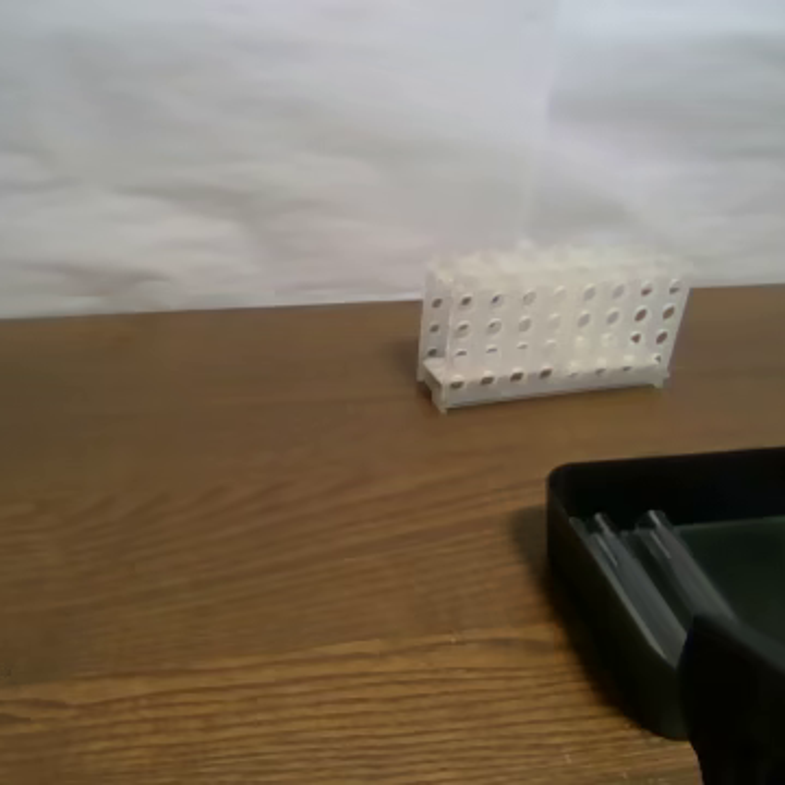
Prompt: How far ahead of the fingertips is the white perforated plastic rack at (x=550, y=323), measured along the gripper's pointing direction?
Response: approx. 37.8 centimetres

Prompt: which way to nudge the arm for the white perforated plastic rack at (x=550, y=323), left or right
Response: right

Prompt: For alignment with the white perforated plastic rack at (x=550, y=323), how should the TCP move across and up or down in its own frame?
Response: 13.6 centimetres to the right, 9.3 centimetres down

